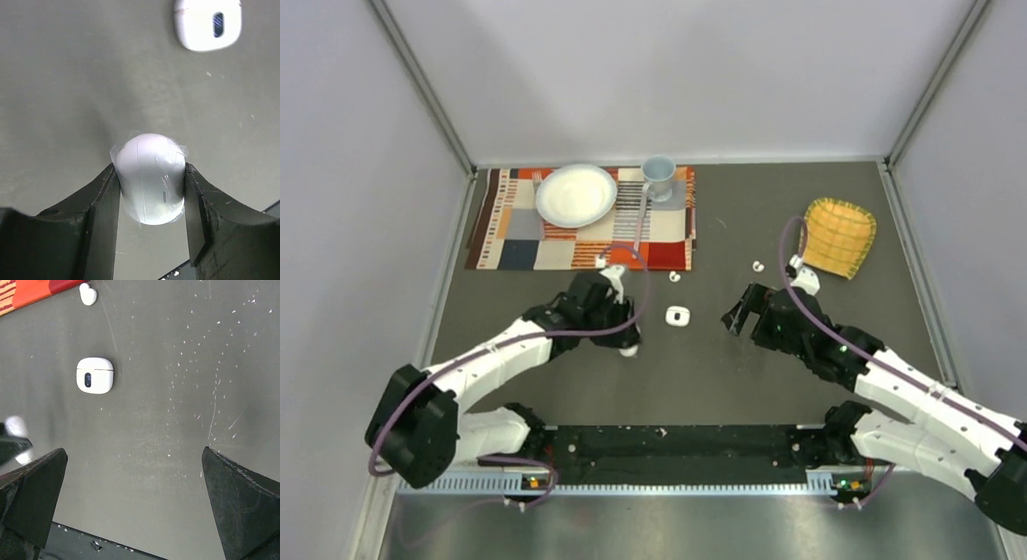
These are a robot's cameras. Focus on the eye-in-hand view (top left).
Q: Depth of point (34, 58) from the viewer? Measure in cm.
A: 15.9 centimetres.
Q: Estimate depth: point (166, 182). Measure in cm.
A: 13.1 centimetres.
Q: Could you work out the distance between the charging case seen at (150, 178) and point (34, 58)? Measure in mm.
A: 114 millimetres.
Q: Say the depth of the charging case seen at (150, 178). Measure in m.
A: 0.128 metres.
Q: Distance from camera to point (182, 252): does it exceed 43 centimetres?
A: No.
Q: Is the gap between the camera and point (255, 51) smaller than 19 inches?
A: Yes.
